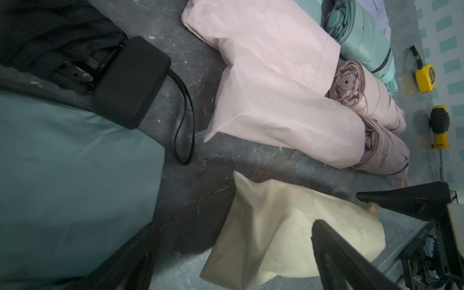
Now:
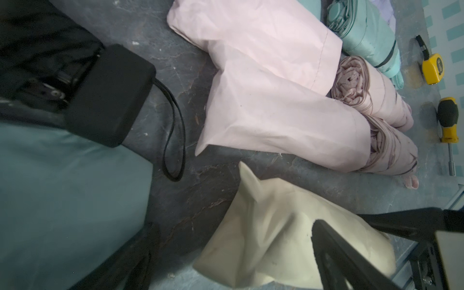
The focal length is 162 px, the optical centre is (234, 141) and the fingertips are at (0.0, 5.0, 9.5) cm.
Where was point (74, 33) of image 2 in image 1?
[103, 24]
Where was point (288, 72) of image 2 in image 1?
[290, 72]
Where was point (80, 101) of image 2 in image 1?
[106, 84]
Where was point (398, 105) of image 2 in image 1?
[392, 108]
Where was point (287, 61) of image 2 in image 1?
[289, 62]
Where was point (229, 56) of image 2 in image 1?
[238, 52]
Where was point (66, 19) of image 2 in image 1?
[96, 12]
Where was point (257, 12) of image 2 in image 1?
[263, 15]
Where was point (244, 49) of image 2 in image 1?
[250, 48]
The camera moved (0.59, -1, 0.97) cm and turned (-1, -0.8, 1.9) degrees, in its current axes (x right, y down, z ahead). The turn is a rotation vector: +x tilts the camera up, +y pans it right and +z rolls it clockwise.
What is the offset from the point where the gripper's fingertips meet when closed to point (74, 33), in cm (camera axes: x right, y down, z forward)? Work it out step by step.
Same point in image 1: (103, 24)
Lens distortion: small
Without the rotation = (103, 24) rotated by (1, 0.8, -1.9) degrees = (101, 25)
Disparity in x = 101 - 74 = 27 px
Pixels from centre = 101 - 234 = -133 px
Depth = (focal length * move right - pixels from centre * move ahead) / disparity = (162 * 0.59 - (-133) * 0.97) / 27 = (95.58 - (-129.01)) / 27 = 224.59 / 27 = 8.3 cm
Right of the camera ≈ -8.3 cm
Down from the camera ≈ -5.2 cm
Offset = (right, down, depth) - fingertips = (-8.3, -5.2, 8.3) - (0.0, 5.0, 9.5) = (-8.3, -10.2, -1.2) cm
Is that point where the fingertips would close? no
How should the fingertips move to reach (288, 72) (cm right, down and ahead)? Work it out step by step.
Same point in image 1: (290, 72)
Lens distortion: small
Without the rotation = (290, 72) rotated by (1, 0.8, -1.9) degrees = (291, 66)
Disparity in y = 66 - 72 = -6 px, too small to triangulate
Depth by eye ≈ 16.3 cm
Right of the camera ≈ 5.4 cm
Down from the camera ≈ -6.4 cm
Offset = (right, down, depth) - fingertips = (5.4, -6.4, 16.3) - (0.0, 5.0, 9.5) = (5.4, -11.4, 6.8) cm
Is that point where the fingertips would close? no
